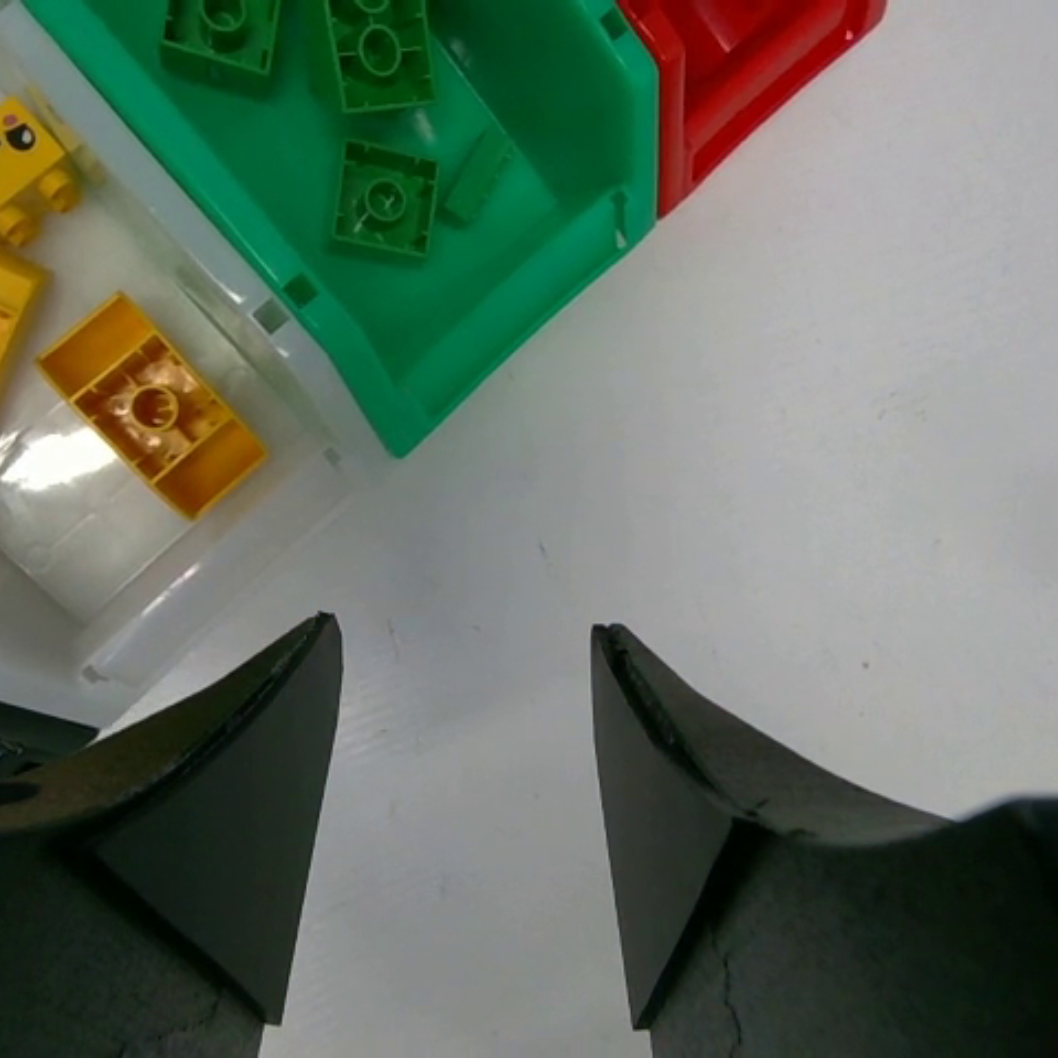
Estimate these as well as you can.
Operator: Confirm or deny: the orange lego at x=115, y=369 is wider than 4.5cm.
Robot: no
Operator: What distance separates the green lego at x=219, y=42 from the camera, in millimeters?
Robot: ~252mm
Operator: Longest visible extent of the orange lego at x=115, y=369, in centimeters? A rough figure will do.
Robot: ~6cm
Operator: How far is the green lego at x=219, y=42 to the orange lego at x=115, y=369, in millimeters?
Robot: ~104mm
